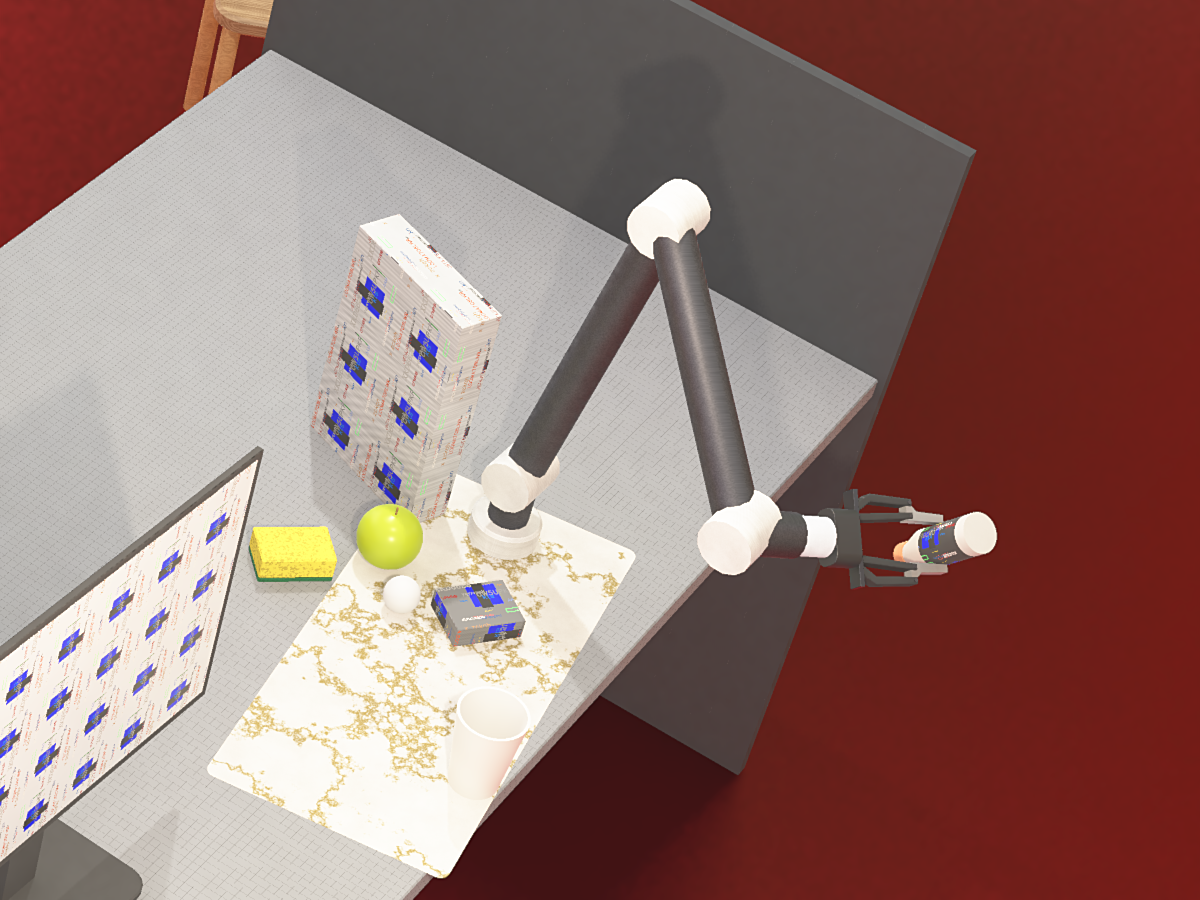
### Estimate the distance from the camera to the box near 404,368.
About 4.37 meters.

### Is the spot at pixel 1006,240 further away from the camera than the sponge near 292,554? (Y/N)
Y.

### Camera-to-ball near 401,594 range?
About 4.31 meters.

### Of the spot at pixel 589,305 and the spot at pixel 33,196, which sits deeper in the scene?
The spot at pixel 33,196.

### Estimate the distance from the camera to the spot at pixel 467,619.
About 4.32 meters.

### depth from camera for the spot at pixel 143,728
About 3.92 meters.

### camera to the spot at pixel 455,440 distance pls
About 4.40 meters.

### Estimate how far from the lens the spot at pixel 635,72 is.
About 4.83 meters.

